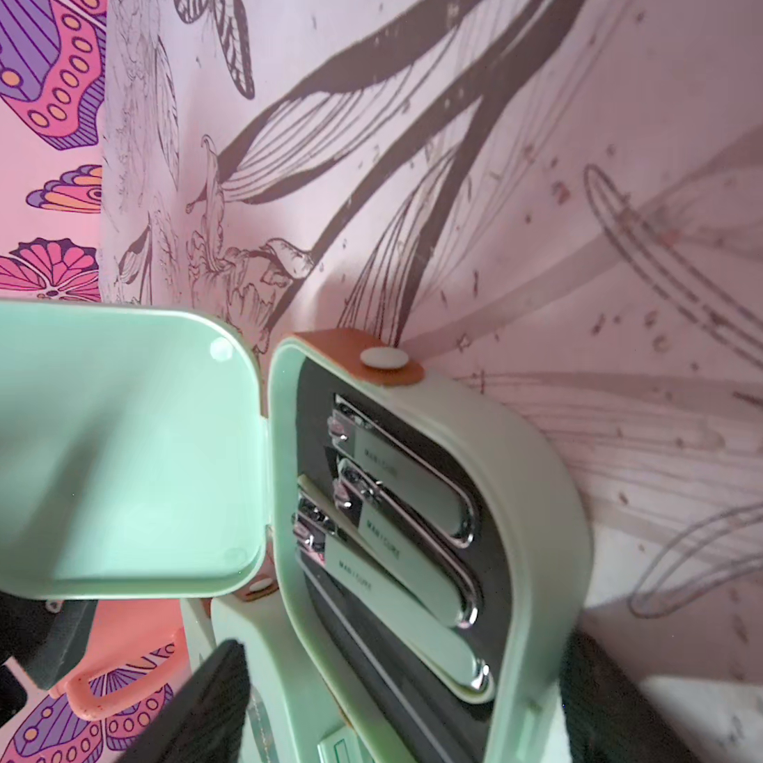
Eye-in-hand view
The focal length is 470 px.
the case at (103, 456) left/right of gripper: Left.
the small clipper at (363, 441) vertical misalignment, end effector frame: Up by 1.1 inches.
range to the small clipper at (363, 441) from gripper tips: 1.8 inches.
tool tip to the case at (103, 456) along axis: 2.8 inches.
